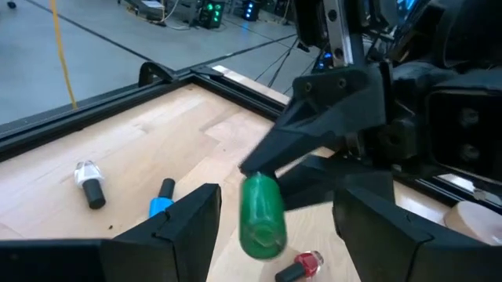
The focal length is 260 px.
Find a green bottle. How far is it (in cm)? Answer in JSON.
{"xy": [262, 223], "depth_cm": 9.0}
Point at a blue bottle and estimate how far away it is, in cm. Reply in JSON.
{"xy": [166, 192], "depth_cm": 28.8}
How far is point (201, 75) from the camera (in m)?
0.58
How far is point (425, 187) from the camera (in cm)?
49.5
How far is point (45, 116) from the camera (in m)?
1.56
